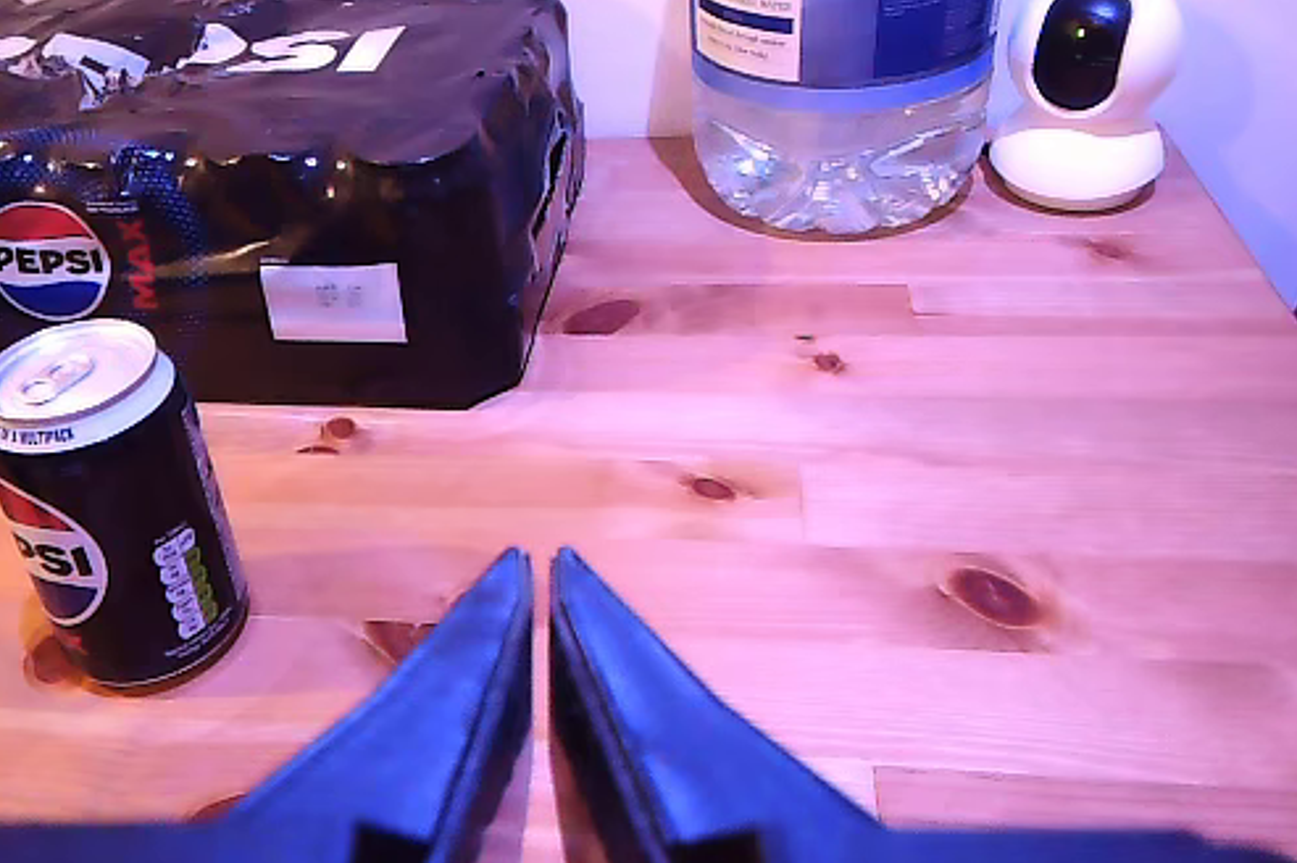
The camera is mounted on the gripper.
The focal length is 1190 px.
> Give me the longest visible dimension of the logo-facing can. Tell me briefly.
It measures roughly 4.9 inches.
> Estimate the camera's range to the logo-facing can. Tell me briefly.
14.2 inches.
